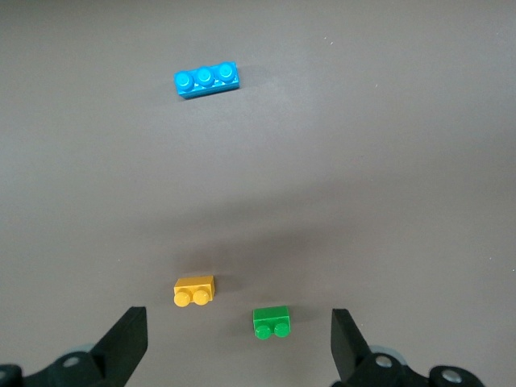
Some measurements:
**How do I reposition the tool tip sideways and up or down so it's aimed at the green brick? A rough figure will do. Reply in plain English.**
To center the green brick on the tool axis, the gripper moves 1 in right and 7 in down.

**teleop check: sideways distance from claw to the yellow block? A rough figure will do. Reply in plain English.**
Taken left-right from the claw, the yellow block is located 4 in left.

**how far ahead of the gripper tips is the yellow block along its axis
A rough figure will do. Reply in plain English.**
Projected onto the approach axis, the distance from the fingertips to the yellow block comes to 14 in.

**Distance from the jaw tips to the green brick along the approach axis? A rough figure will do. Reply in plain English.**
Moving straight along its axis, the tool tip reaches the level of the green brick after 14 in.

